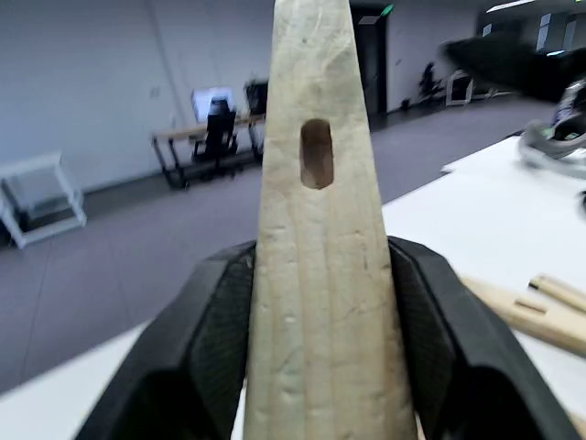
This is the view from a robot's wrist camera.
i need the depth for the point at x=377, y=223
[cm] Answer in JSON.
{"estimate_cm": 8.0}
Of the point at x=280, y=140 and the point at x=314, y=393, which has the smaller depth? Answer in JSON.
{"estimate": "point at x=314, y=393"}
How far are the point at x=314, y=393 and the point at x=280, y=140 from each other, in cm? Answer in JSON.
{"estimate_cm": 7.3}
Is the point at x=279, y=159 less than 14cm out from the lens? Answer in JSON.
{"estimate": true}
At what distance from the camera does the point at x=251, y=365 appear, in cm? Answer in JSON.
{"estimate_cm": 7.1}
How far is the point at x=270, y=376 located from the point at x=251, y=365, in cm? Answer in JSON.
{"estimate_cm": 0.6}
For this image, determine the depth of the point at x=327, y=357. [cm] Answer in JSON.
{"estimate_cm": 7.0}
